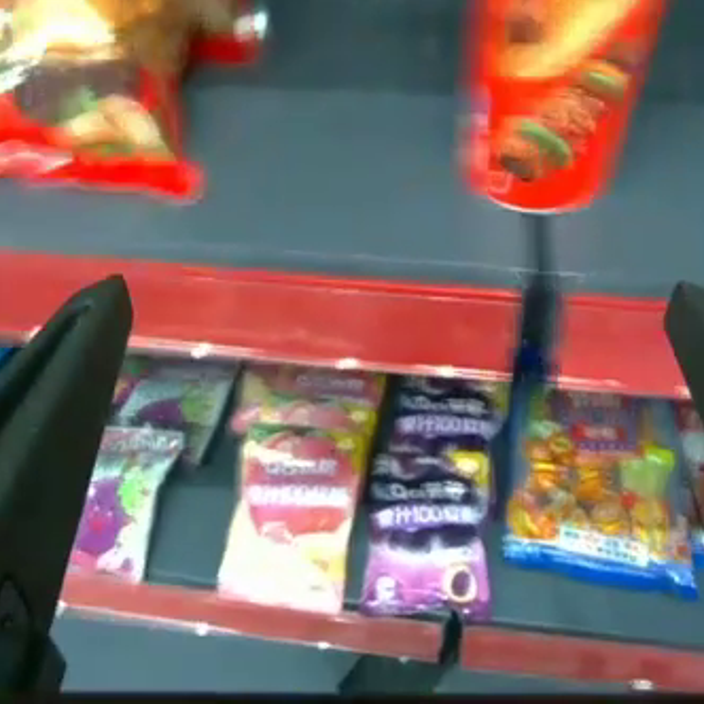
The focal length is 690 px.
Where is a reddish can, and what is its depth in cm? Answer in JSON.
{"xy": [571, 1], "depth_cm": 23.5}
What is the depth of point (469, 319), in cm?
27.6
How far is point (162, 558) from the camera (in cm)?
64.8
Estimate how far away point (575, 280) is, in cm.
27.4
